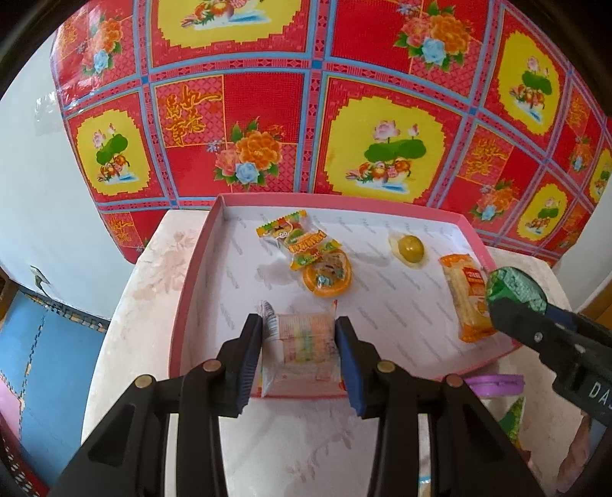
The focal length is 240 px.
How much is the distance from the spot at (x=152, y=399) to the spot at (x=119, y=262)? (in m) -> 0.40 meters
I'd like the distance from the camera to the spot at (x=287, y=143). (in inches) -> 7 inches
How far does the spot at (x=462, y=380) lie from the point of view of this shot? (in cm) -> 6 centimeters
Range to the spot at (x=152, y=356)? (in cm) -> 14 centimeters
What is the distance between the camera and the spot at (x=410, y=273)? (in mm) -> 204 millimeters
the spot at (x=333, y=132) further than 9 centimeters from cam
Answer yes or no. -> Yes
